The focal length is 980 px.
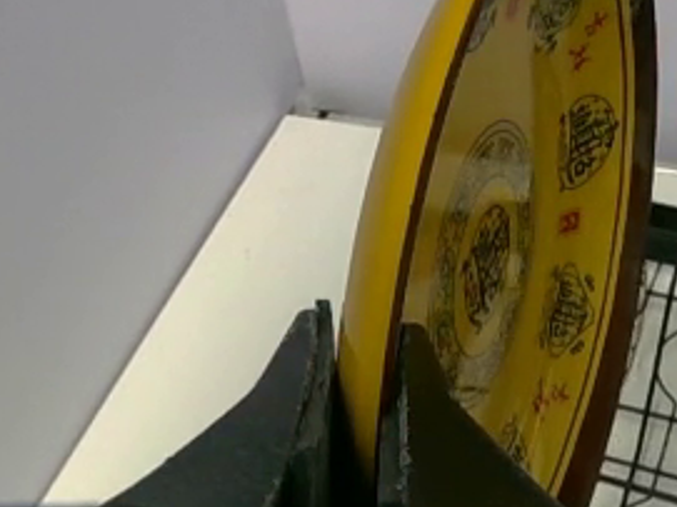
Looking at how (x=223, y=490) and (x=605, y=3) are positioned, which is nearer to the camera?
(x=223, y=490)

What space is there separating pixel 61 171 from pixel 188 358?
163mm

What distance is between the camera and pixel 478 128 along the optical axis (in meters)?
0.18

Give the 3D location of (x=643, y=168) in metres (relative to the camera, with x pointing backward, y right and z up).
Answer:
(-0.231, 0.074, 0.021)

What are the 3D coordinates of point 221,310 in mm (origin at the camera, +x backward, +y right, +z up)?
(-700, -82, -40)

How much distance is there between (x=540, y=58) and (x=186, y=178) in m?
0.54

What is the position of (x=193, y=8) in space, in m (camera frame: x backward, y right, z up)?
(-0.678, -0.099, 0.169)

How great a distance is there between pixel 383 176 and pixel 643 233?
139 mm

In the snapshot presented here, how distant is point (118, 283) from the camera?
656 millimetres

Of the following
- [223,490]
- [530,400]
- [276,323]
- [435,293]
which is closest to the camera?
[223,490]

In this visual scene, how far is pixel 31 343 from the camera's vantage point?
0.58m

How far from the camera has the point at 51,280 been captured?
59.1cm

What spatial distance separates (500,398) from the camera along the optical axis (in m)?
0.21

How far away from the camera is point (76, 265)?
24.09 inches

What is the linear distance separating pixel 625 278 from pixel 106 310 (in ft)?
1.54

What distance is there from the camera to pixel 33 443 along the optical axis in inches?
23.81

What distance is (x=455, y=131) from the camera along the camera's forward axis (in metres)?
0.17

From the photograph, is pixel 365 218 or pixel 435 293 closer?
pixel 365 218

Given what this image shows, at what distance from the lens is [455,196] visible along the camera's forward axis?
0.566 feet

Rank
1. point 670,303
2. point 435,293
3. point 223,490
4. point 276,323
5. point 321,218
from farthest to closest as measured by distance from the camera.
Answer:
point 321,218 → point 276,323 → point 670,303 → point 435,293 → point 223,490

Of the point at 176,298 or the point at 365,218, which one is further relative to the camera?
the point at 176,298

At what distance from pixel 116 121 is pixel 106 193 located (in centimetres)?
4.6

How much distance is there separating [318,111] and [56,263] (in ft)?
1.15
